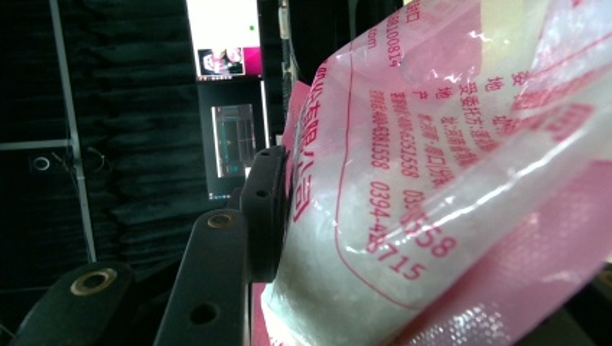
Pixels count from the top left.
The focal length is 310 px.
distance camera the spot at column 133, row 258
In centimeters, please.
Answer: 288.8
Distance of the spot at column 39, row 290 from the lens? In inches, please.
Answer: 114.7
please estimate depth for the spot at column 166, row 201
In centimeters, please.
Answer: 282.2
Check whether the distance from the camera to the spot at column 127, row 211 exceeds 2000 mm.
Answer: yes
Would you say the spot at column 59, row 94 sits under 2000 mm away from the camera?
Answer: no
